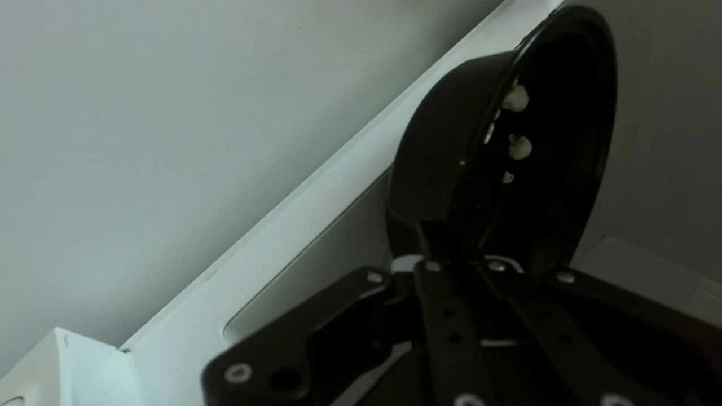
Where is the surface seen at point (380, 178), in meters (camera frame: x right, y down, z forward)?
(0.010, -0.015, 0.239)

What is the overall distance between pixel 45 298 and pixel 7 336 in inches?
0.94

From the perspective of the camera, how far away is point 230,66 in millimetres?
212

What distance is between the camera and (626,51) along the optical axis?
348 mm

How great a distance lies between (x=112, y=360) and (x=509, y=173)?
0.788 feet

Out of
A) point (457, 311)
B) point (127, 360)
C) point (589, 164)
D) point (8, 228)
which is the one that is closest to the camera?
point (457, 311)

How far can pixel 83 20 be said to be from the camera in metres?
0.167

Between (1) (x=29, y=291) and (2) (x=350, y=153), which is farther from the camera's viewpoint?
(2) (x=350, y=153)

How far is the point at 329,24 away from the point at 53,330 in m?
0.214

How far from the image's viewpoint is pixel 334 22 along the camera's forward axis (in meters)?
0.238

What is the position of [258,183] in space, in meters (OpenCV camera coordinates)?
(-0.064, -0.013, 0.253)

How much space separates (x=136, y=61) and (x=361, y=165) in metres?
0.126

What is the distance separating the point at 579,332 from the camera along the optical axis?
91mm

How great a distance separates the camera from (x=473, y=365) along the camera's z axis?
7.8cm

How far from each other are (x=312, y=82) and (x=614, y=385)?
0.706 feet

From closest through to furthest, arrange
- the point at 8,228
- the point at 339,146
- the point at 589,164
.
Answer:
the point at 8,228
the point at 589,164
the point at 339,146

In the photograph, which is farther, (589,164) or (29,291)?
(589,164)

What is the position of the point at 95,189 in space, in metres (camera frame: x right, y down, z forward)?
(-0.127, -0.007, 0.197)

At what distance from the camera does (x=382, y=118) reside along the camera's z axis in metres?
0.273

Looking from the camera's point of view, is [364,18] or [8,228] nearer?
[8,228]

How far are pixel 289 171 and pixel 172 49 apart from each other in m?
0.097

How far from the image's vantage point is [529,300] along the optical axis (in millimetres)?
104

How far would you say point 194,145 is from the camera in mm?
218
